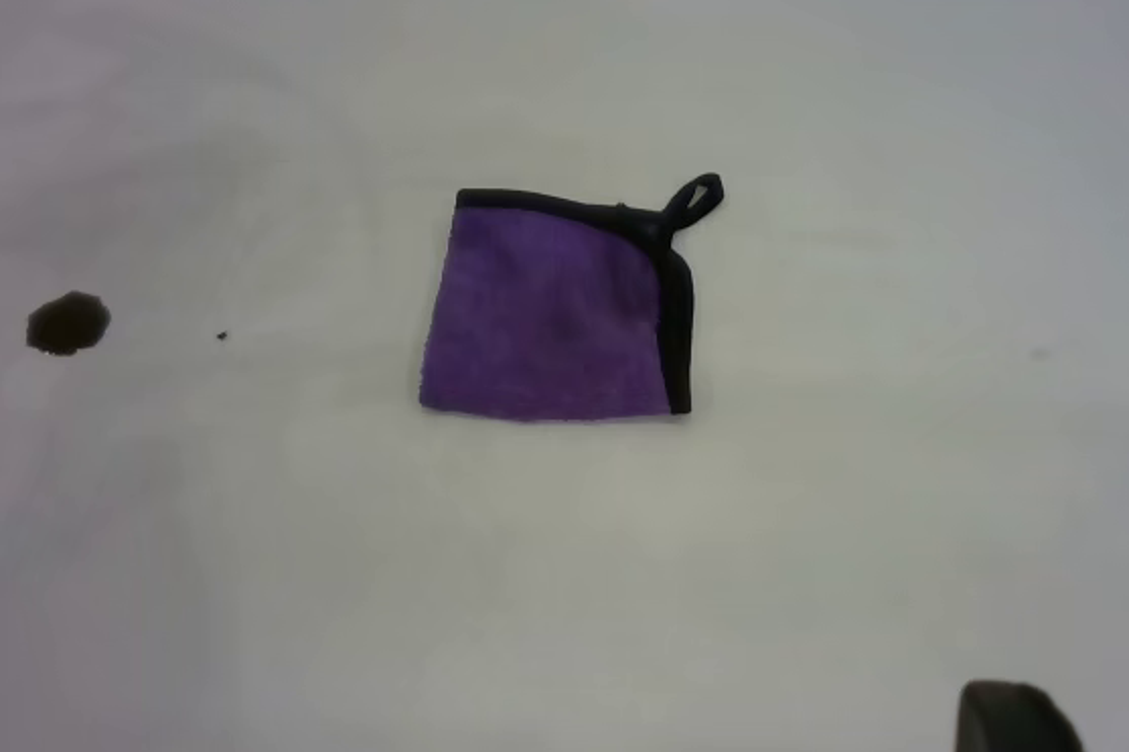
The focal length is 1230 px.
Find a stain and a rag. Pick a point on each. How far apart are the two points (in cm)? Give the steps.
Stain: pixel (69, 323), depth ≈ 56.1 cm
Rag: pixel (554, 309), depth ≈ 55.3 cm
Difference in the image plane ≈ 21.9 cm
Depth difference = 56.1 - 55.3 = 0.8 cm
Distance = √(difference in the image plane² + depth difference²) = √(21.9² + 0.8²) = 21.9 cm
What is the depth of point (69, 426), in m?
0.534
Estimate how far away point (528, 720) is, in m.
0.470
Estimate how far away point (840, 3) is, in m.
0.681
